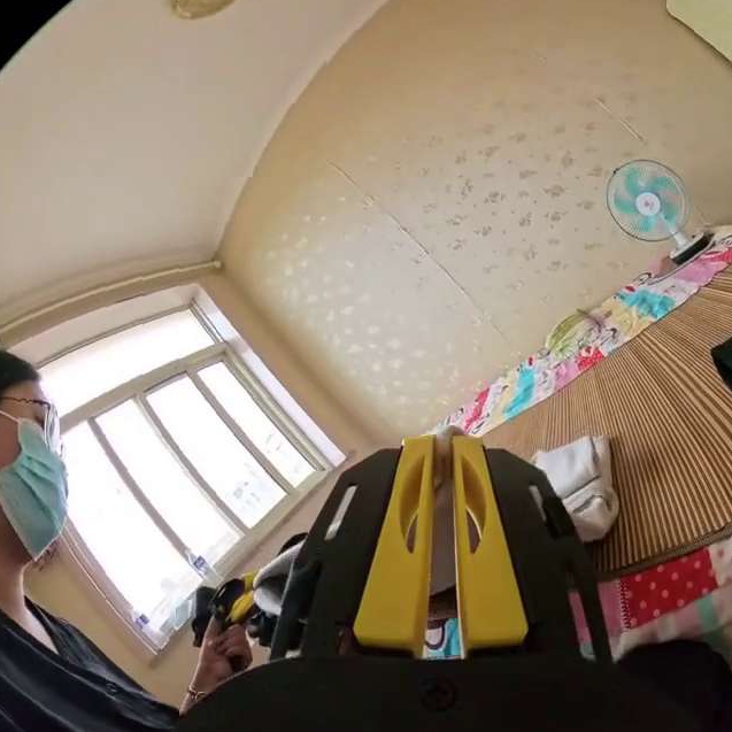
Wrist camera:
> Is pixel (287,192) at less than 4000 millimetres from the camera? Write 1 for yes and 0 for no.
1
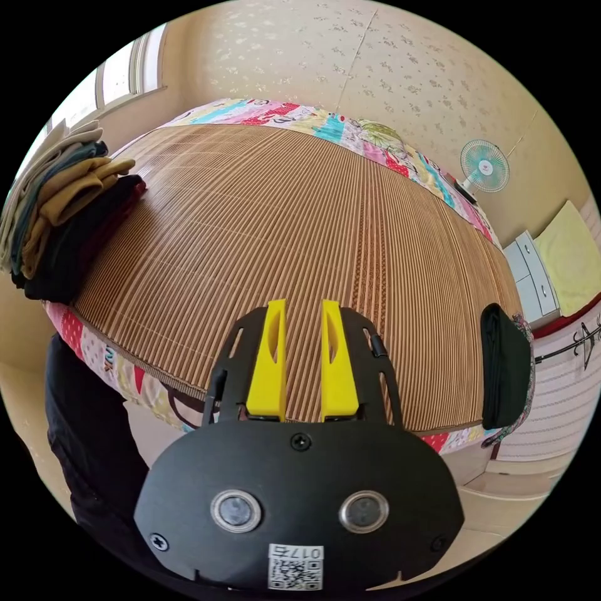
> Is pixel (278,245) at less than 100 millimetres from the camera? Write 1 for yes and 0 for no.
0
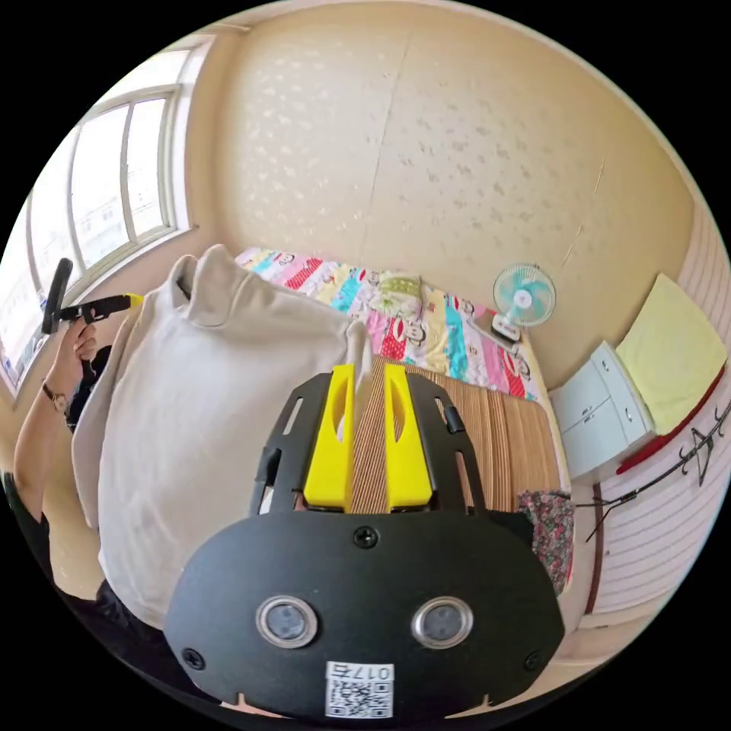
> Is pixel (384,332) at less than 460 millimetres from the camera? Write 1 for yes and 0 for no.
0
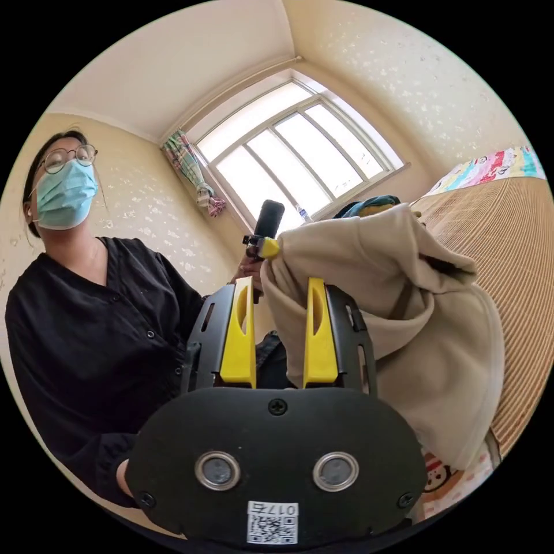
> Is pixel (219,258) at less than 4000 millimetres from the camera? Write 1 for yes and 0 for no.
1
